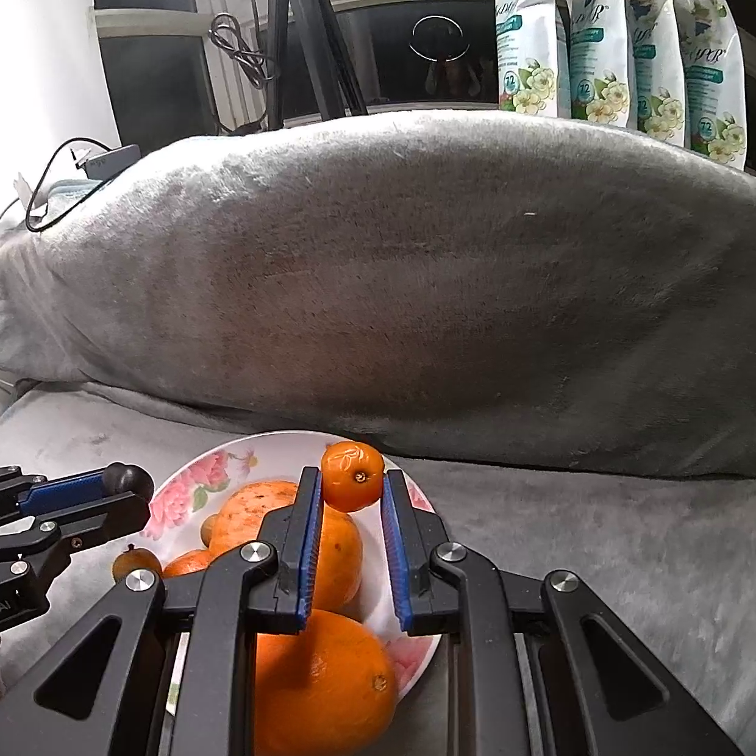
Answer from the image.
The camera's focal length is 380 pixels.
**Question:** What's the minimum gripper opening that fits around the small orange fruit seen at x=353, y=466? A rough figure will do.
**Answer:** 2cm

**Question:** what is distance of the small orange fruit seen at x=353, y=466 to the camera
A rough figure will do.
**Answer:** 11cm

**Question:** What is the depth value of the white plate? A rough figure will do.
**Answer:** 22cm

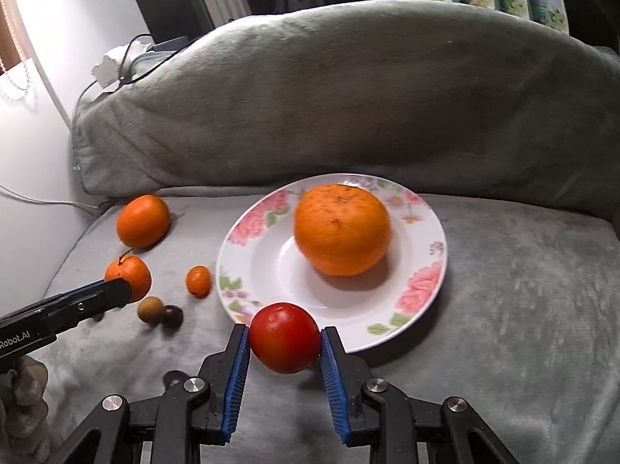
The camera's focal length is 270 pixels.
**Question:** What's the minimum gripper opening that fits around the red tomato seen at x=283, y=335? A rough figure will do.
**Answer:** 3cm

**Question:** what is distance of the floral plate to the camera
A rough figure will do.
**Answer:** 23cm

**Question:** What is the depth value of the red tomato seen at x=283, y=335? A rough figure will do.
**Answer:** 11cm

